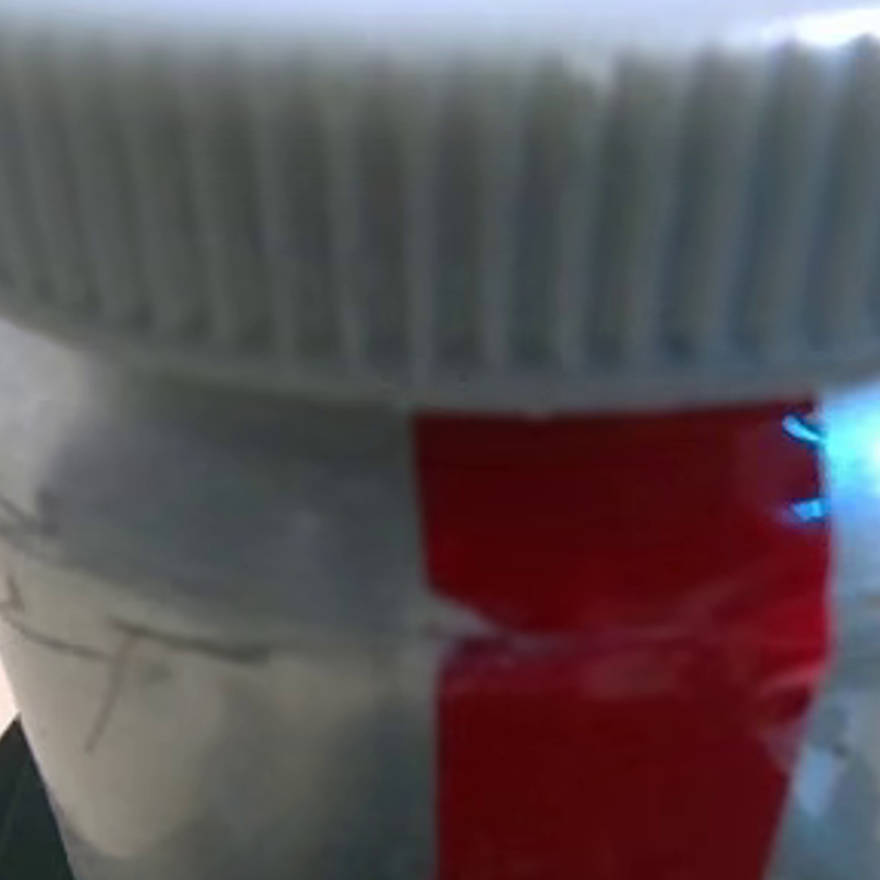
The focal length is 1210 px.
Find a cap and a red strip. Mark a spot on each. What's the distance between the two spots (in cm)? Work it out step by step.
Cap: at (200, 187), depth ≈ 4.8 cm
Red strip: at (643, 554), depth ≈ 5.3 cm
Offset across the image ≈ 2.4 cm
Depth offset = 5.3 − 4.8 = 0.5 cm
Distance = √(offset across the image² + depth offset²) = √(2.4² + 0.5²) = 2.5 cm
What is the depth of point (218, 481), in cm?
5.5
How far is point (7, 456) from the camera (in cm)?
6.0
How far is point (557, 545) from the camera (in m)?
0.05
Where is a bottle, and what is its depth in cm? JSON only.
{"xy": [533, 264], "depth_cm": 4.8}
